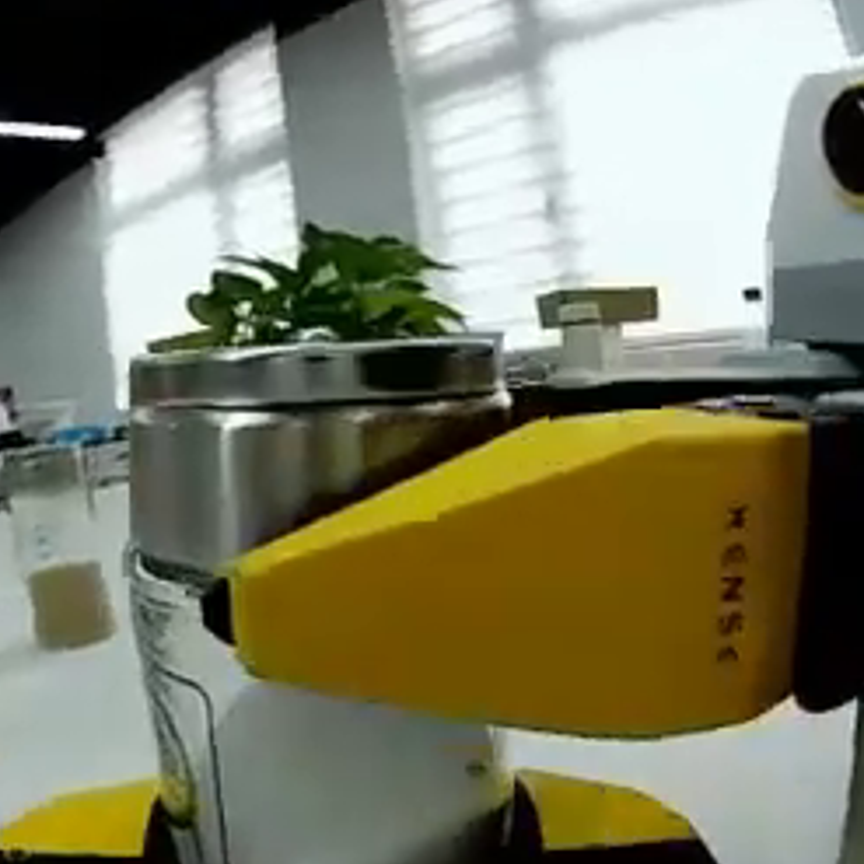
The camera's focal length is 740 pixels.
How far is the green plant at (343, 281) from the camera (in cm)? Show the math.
Actual span ≈ 30.5 cm
Opposite edges: (206, 288), (427, 278)
Span in the image = sqrt((427 - 206)^2 + (288 - 278)^2) = 221 px
Distance from the camera = focal length * actual span / span in the image = 740 * 30.5 / 221 = 102.1 cm
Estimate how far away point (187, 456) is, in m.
0.069
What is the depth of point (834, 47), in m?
1.643
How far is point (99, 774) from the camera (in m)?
0.259
